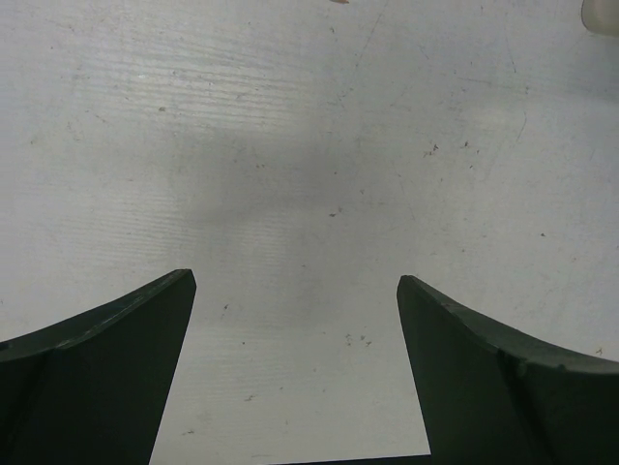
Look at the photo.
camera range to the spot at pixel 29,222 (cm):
23
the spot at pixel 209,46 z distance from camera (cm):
22
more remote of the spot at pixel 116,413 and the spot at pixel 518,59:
spot at pixel 518,59
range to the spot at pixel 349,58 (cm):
24
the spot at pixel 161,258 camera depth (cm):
25
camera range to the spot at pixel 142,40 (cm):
21
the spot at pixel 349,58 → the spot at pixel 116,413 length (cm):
22
